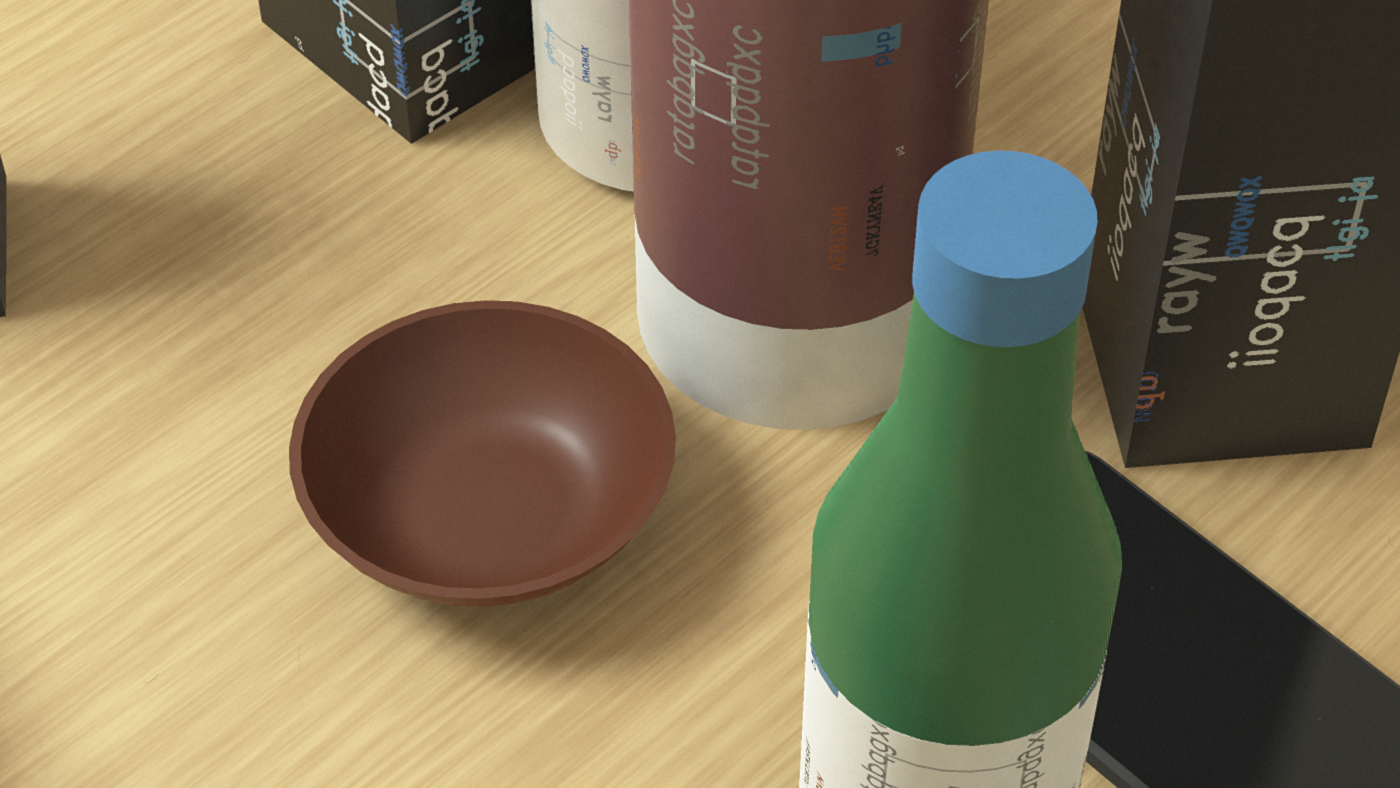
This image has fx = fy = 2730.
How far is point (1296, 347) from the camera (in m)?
0.689
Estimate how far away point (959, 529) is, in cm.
49.5
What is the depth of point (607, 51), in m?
0.741
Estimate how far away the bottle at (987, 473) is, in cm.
51.5
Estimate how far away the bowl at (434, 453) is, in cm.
68.8
